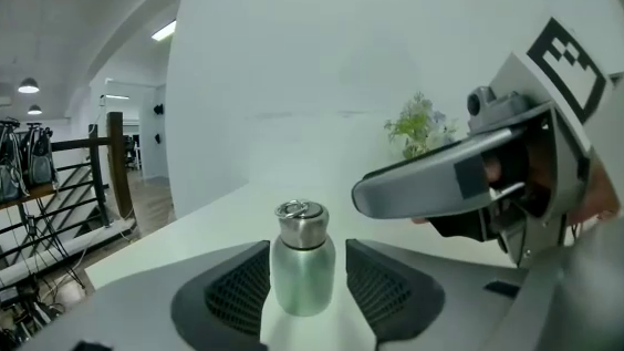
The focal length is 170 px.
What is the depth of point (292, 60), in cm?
58.7
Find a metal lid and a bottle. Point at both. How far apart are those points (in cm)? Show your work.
Metal lid: pixel (300, 220), depth ≈ 14.4 cm
Bottle: pixel (303, 269), depth ≈ 14.7 cm
Difference in the image plane ≈ 5.4 cm
Depth difference = 14.7 − 14.4 = 0.3 cm
Distance = √(difference in the image plane² + depth difference²) = √(5.4² + 0.3²) = 5.4 cm
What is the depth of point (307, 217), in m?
0.14
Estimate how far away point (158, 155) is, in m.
3.77
